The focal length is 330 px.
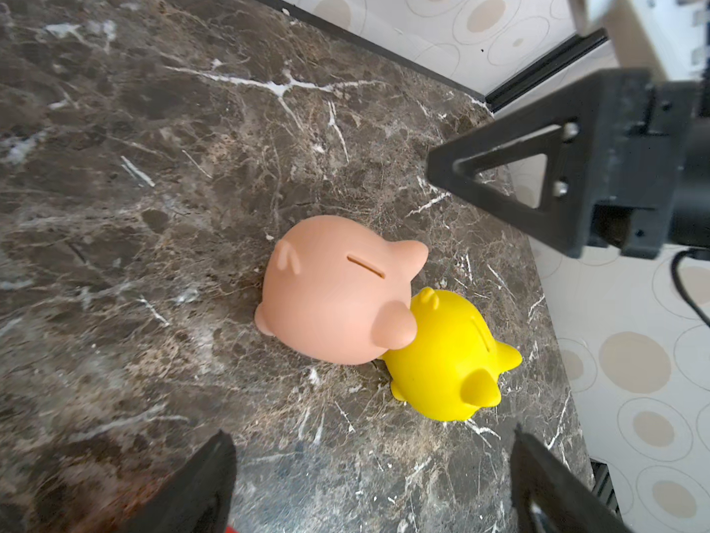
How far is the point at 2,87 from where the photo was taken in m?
0.21

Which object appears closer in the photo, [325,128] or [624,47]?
[624,47]

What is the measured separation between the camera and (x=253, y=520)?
0.24 metres

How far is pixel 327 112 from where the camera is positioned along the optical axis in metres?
0.38

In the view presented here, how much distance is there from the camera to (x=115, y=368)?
0.713ft

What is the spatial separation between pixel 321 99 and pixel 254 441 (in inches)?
12.83

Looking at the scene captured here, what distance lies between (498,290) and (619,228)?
40.5 centimetres

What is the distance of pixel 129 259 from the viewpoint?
0.23 m

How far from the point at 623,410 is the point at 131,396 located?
0.77m

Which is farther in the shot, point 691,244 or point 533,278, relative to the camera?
point 533,278

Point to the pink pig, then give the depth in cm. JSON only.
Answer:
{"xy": [338, 291], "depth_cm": 21.8}

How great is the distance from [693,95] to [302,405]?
292 millimetres

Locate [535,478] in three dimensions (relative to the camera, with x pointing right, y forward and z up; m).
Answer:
(0.043, 0.079, -0.048)

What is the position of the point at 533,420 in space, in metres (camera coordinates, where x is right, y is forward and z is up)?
(0.277, 0.505, -0.223)

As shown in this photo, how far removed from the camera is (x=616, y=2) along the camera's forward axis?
0.492 ft

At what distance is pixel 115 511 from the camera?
0.664ft

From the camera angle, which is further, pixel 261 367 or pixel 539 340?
pixel 539 340

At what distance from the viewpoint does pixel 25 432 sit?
0.19 m
